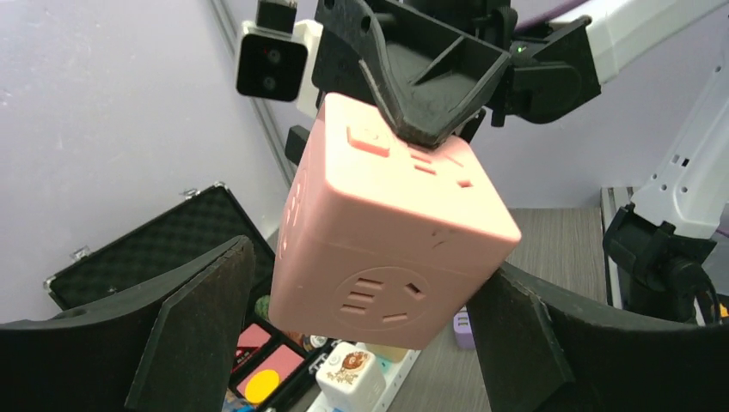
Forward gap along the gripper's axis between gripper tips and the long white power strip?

about 6.0 centimetres

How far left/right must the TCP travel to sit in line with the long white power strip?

right by 4.3 centimetres

